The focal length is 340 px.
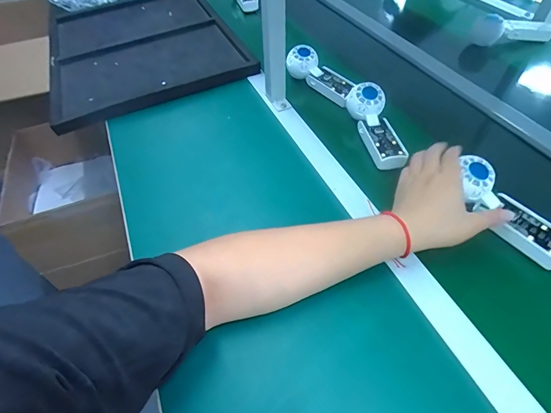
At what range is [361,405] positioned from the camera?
14.52 inches

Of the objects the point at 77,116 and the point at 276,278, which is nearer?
the point at 276,278

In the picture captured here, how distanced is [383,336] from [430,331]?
4.8 cm

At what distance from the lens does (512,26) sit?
764mm

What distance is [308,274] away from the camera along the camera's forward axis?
0.383m

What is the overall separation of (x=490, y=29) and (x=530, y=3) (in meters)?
0.278

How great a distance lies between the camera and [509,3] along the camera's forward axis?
0.937m

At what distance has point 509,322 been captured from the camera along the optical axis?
0.582m

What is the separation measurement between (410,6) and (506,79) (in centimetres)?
84.4

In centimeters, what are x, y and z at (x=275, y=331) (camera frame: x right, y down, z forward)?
(-0.1, 14.1, 39.2)

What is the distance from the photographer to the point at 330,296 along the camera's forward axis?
0.401m

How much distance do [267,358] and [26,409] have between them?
0.247m

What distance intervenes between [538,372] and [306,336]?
40.7cm

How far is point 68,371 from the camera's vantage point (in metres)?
0.208

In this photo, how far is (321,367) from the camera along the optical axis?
38.5 centimetres

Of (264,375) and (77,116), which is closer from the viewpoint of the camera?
(264,375)

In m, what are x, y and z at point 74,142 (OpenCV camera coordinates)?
(-0.636, -0.204, 1.057)

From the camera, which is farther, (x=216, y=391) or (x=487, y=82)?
(x=487, y=82)

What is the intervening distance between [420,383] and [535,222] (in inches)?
10.09

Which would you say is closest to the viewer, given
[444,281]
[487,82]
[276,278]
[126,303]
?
[126,303]

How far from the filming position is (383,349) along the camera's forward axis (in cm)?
38.1

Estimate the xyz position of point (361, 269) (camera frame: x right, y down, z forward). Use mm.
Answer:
(100, 74, 409)

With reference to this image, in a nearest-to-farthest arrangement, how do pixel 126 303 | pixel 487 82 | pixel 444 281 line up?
pixel 126 303 < pixel 444 281 < pixel 487 82
